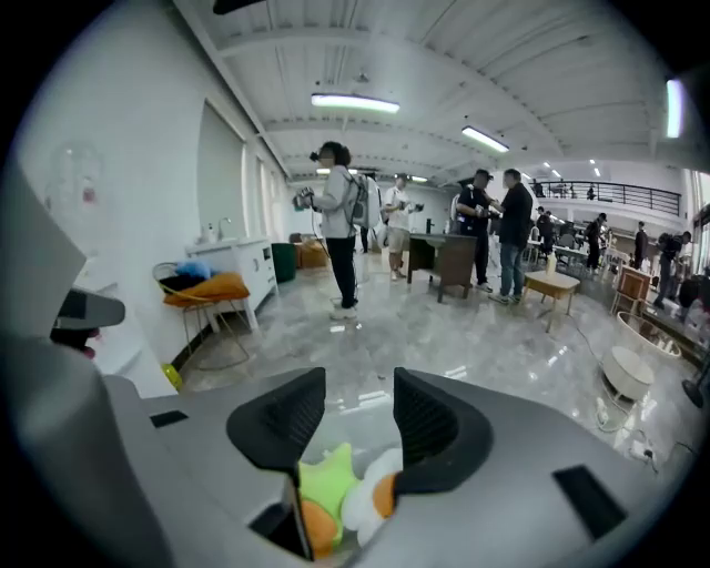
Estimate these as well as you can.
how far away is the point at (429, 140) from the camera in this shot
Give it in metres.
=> 3.12 m.
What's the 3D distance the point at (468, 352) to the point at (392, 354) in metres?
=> 0.59 m.
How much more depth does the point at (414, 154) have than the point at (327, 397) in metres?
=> 3.22 m.
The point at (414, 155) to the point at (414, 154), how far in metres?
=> 0.05 m.
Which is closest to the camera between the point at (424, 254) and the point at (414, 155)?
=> The point at (424, 254).
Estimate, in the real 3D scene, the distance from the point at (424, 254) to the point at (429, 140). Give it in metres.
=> 3.16 m.
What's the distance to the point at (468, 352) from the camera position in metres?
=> 1.09 m.
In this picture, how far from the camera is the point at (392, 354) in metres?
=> 1.15 m.
